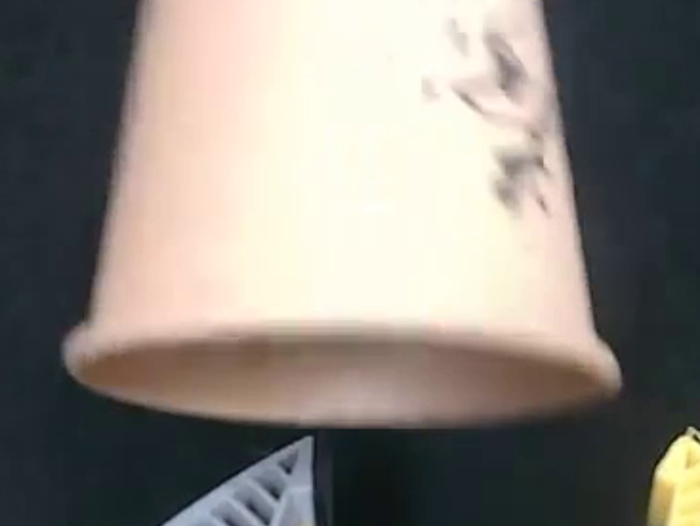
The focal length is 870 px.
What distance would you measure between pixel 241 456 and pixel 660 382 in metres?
0.094

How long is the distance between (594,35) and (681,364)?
7.5 cm

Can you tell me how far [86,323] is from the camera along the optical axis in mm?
151

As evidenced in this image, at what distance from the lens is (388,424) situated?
16.5 cm

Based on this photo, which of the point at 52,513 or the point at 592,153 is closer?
the point at 52,513

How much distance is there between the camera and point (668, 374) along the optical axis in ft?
0.617

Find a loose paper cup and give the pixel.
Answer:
(344, 166)

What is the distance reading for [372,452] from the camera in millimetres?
163

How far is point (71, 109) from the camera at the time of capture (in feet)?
0.507

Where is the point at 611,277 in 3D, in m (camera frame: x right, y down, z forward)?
(0.056, 0.003, 0.186)

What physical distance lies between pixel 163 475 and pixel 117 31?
7.9cm

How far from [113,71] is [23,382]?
57 mm

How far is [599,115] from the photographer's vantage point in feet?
0.626

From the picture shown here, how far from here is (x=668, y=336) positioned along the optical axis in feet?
0.621

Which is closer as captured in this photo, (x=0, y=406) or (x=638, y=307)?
(x=0, y=406)

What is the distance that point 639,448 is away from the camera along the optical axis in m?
0.183

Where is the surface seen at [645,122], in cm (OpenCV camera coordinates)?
(6.6, -3.1, 19.5)
